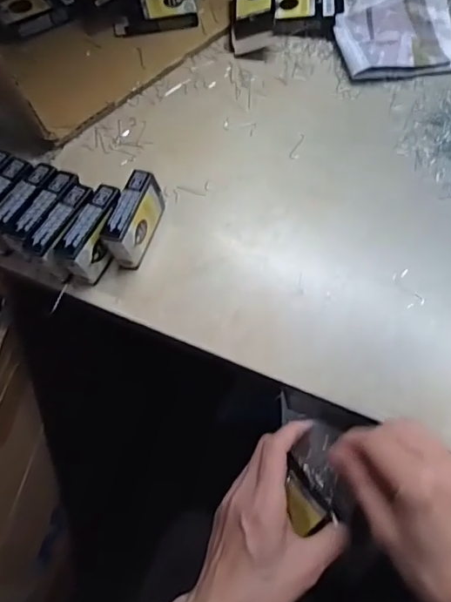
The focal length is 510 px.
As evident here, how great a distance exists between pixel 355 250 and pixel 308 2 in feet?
1.092

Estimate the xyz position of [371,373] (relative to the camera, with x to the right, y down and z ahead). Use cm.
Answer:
(12.4, 5.8, 42.7)

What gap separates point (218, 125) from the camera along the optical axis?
0.542 meters

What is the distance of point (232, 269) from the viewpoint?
18.85 inches

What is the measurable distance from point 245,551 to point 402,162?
37.7cm

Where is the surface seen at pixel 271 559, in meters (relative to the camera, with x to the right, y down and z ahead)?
(0.034, 0.165, 0.366)

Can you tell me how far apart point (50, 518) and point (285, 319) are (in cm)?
43.9

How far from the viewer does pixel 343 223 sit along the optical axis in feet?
1.586

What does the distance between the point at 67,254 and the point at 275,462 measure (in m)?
0.235

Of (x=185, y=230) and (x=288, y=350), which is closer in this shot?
(x=288, y=350)

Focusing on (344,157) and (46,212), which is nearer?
(46,212)

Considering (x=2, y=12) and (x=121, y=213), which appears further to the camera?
(x=2, y=12)

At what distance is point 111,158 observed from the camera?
21.19 inches

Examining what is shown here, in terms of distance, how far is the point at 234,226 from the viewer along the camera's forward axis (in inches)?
19.51

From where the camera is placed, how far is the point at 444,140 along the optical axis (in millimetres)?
498

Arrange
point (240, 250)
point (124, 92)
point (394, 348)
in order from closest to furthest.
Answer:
point (394, 348) < point (240, 250) < point (124, 92)

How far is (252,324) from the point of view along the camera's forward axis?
1.482 ft

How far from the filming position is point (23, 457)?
1.996 feet

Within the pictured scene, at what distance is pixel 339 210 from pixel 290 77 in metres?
0.189

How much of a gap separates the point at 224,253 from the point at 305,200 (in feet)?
0.321

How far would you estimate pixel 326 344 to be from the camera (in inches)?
17.30

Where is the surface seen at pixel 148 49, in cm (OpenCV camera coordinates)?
(-9.2, -30.3, 58.4)

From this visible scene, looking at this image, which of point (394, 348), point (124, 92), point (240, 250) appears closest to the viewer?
point (394, 348)
